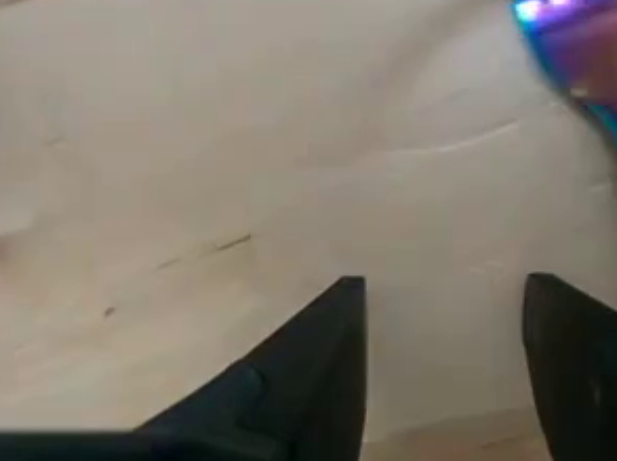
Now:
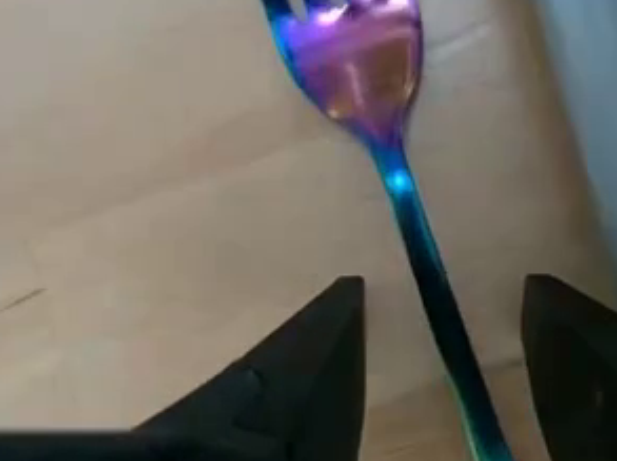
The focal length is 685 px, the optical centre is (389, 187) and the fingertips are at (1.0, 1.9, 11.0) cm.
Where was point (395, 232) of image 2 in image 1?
out of view
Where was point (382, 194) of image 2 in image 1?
out of view
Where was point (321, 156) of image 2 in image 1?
[555, 136]
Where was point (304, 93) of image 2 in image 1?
[546, 72]
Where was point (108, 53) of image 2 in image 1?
[348, 14]
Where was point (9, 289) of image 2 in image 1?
[223, 231]
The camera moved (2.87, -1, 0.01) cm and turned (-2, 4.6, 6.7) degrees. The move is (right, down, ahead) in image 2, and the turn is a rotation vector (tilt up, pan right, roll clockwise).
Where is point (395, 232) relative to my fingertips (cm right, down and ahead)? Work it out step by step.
In image 1: out of view, so can't triangulate
Depth ≈ 11.4 cm
Right of the camera = (x - centre x) · depth / focal length = (395 - 389) · 11.4 / 685 = 0.1 cm
Down from the camera = (y - centre y) · depth / focal length = (232 - 187) · 11.4 / 685 = 0.7 cm
Offset = (right, down, depth) - fingertips = (0.1, 0.7, 11.4) - (1.0, 1.9, 11.0) = (-0.9, -1.2, 0.4) cm
Between the fingers? maybe
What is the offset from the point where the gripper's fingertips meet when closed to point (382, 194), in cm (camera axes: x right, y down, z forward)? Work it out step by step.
In image 1: out of view, so can't triangulate
Depth ≈ 11.4 cm
Right of the camera = (x - centre x) · depth / focal length = (382 - 389) · 11.4 / 685 = -0.1 cm
Down from the camera = (y - centre y) · depth / focal length = (194 - 187) · 11.4 / 685 = 0.1 cm
Offset = (right, down, depth) - fingertips = (-0.1, 0.1, 11.4) - (1.0, 1.9, 11.0) = (-1.1, -1.8, 0.4) cm
Between the fingers? maybe
